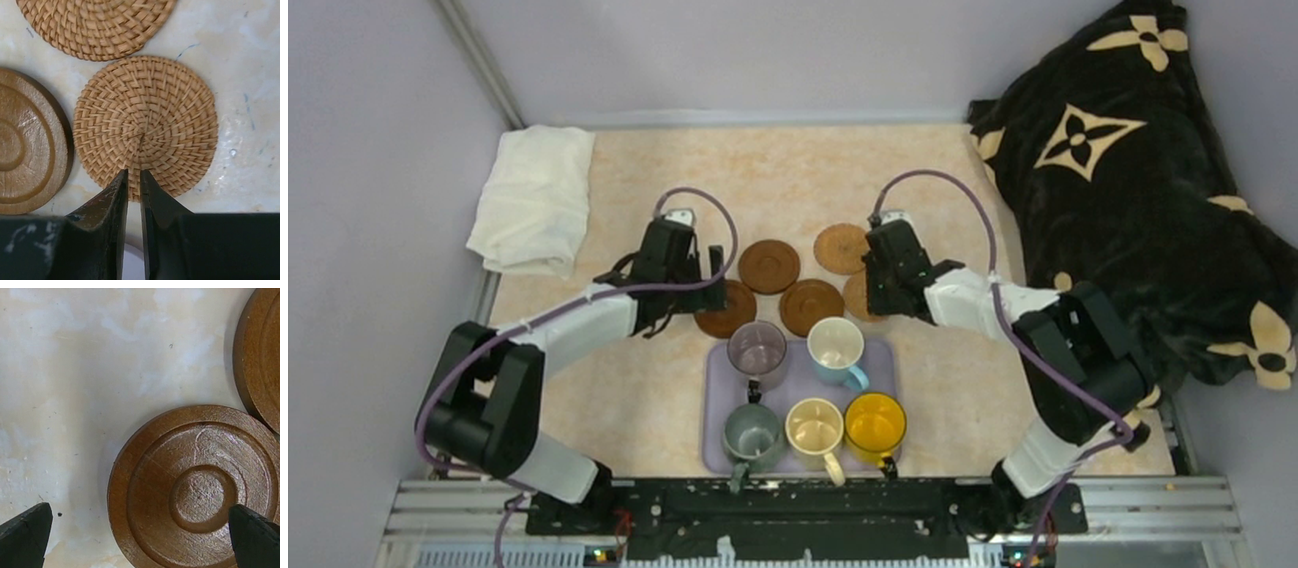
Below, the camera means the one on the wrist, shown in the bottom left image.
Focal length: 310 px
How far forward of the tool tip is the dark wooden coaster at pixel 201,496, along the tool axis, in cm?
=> About 2.4 cm.
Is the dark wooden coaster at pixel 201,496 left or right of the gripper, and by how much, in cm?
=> Approximately 3.6 cm to the right.
